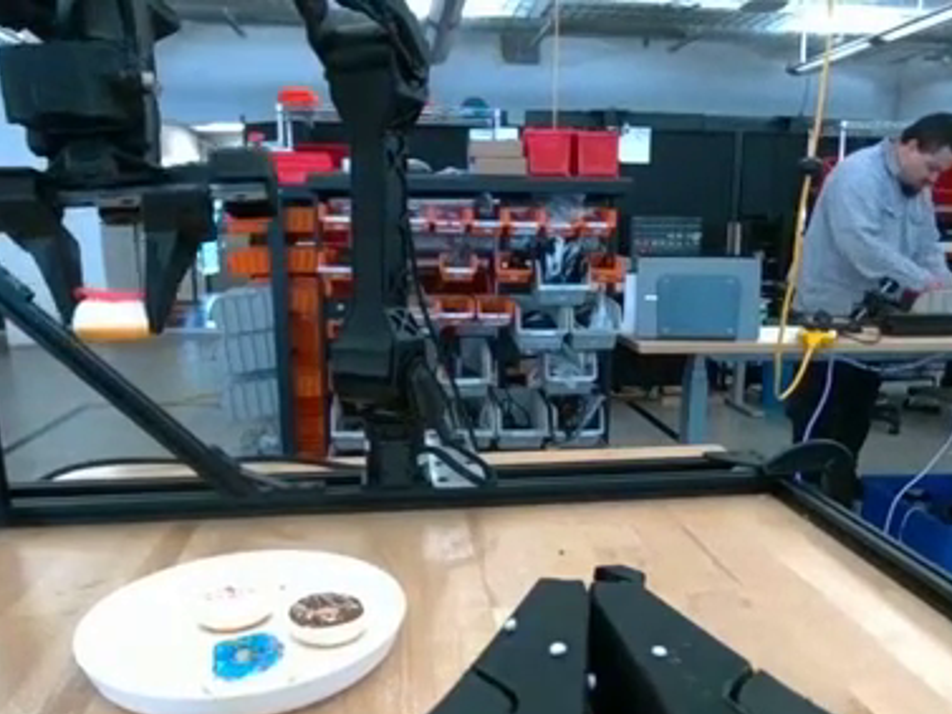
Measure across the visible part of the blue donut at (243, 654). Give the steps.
True size ~ 3.9 cm
Edge pixels: (212, 665), (280, 647)
Size in pixels = sqrt((280 - 212)**2 + (665 - 647)**2) = 70 px
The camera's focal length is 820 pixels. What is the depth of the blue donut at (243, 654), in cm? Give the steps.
Distance from the camera = focal length * true size / size in pixels = 820 * 3.9 / 70 = 45.7 cm
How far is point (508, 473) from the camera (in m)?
0.825
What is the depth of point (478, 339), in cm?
234.8
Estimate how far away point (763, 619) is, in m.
0.544
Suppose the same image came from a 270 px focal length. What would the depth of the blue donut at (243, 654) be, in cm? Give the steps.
Distance from the camera = focal length * true size / size in pixels = 270 * 3.9 / 70 = 15.0 cm
